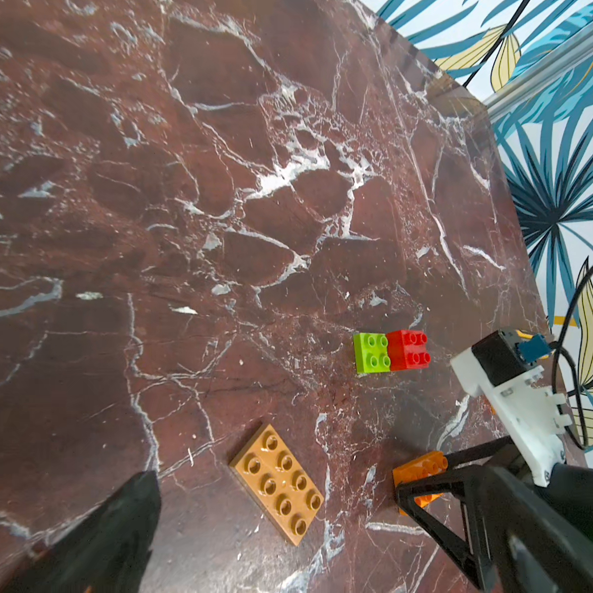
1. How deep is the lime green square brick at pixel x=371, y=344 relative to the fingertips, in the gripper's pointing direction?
Approximately 0.176 m.
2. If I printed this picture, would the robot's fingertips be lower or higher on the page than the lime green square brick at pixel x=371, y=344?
Lower.
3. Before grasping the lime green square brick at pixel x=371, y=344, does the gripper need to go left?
Nope.
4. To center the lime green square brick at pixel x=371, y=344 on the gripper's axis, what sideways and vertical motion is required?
Right: 0.046 m, down: 0.077 m.
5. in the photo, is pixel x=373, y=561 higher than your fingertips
Nope.
